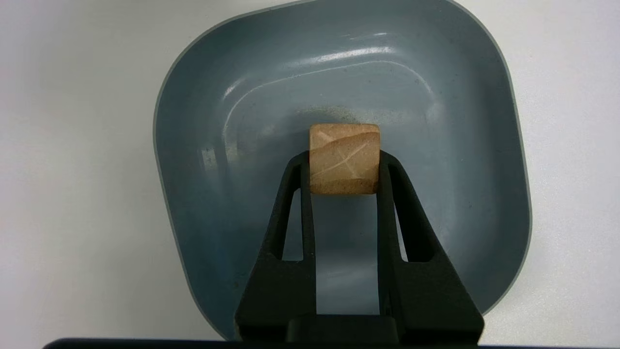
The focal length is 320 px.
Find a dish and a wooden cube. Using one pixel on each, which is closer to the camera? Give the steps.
Dish: at (465, 194), depth ~ 13.6 cm
Wooden cube: at (344, 167), depth ~ 11.0 cm
Depths: 11.0 < 13.6
Closer: wooden cube
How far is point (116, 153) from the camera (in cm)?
13.5
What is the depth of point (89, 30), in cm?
13.0
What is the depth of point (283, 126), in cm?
13.4
